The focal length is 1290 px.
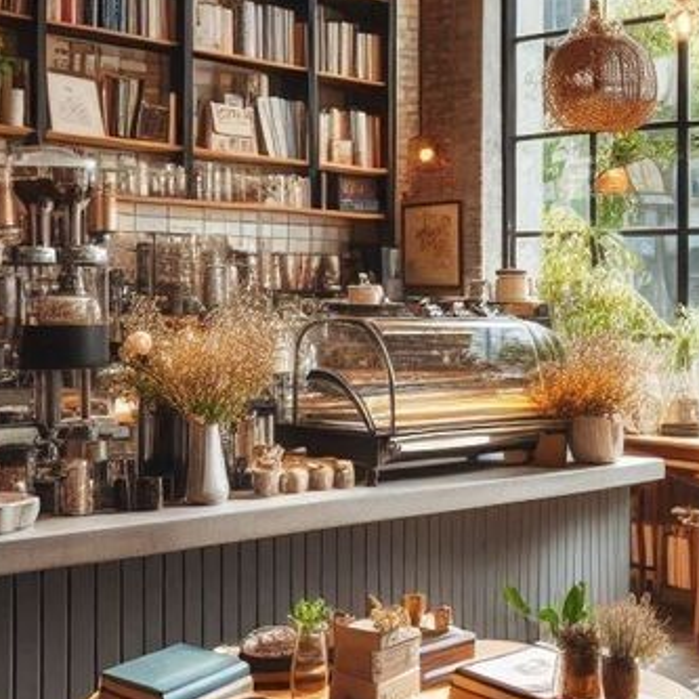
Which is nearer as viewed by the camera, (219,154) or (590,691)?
(590,691)

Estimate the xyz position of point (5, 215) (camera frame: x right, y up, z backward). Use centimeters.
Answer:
(-139, 54, -541)

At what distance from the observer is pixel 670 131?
23.7 feet

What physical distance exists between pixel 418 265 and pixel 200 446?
4422 mm

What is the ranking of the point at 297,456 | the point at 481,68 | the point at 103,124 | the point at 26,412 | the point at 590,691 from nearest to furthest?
1. the point at 590,691
2. the point at 297,456
3. the point at 26,412
4. the point at 103,124
5. the point at 481,68

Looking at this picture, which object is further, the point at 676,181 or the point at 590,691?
the point at 676,181

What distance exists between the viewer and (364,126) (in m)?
7.38

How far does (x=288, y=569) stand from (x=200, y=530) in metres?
0.54

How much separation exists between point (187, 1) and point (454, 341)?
2913 millimetres

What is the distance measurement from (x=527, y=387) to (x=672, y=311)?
3024 millimetres

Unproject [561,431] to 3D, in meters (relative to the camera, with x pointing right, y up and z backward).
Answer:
(0.74, -0.29, -4.43)

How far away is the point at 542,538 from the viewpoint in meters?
4.45

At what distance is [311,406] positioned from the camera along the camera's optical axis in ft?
13.5

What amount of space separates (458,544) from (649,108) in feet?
5.10

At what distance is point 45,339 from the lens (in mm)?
3343

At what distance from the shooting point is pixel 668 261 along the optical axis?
23.8ft

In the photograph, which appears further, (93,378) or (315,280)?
(315,280)

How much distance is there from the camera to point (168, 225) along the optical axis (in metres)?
6.67

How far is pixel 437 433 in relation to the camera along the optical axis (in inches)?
160

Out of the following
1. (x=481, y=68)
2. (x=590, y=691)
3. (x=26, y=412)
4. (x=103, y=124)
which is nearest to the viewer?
(x=590, y=691)

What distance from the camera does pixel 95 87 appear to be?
6.23m

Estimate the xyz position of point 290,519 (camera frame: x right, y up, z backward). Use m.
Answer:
(-0.15, -0.45, -3.42)

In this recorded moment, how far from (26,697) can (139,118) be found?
3.83 meters
